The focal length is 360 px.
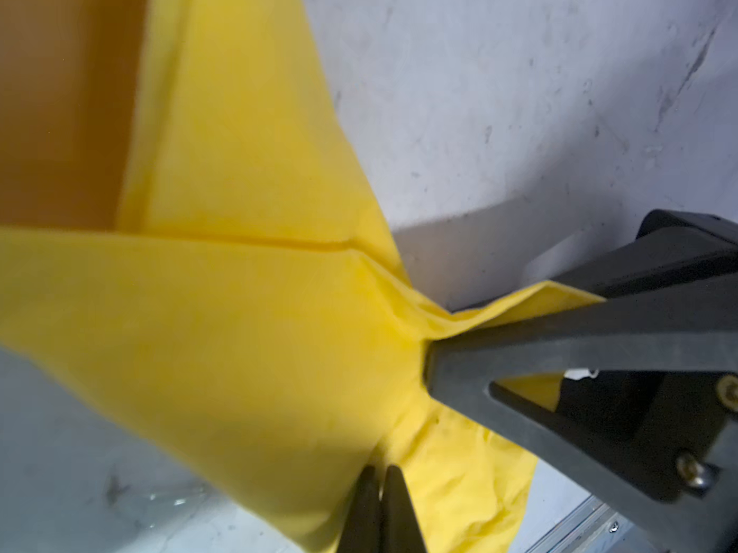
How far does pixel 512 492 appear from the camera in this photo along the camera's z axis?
133mm

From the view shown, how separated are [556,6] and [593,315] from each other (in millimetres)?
65

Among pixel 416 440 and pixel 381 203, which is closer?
pixel 381 203

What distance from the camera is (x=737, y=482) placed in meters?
0.07

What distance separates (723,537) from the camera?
7.8 cm

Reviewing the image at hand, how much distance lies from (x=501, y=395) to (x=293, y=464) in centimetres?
5.3

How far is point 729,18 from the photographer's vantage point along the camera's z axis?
0.356 feet

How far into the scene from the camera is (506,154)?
3.46 inches

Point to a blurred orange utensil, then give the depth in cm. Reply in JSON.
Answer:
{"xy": [6, 99], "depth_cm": 4.8}

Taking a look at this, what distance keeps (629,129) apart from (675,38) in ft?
0.08

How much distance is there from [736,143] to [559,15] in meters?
0.12

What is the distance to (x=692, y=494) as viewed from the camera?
7.8cm

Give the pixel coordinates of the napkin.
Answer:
[214,329]

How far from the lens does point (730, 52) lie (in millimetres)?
115

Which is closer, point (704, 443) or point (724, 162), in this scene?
point (704, 443)

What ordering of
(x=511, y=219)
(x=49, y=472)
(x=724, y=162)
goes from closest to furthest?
(x=49, y=472) → (x=511, y=219) → (x=724, y=162)

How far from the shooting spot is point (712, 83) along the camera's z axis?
0.385 ft

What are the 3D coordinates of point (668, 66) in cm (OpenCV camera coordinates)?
(9.0, -5.9, 10.4)

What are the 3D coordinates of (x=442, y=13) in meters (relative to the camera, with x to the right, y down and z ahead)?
(0.014, -0.047, 0.068)
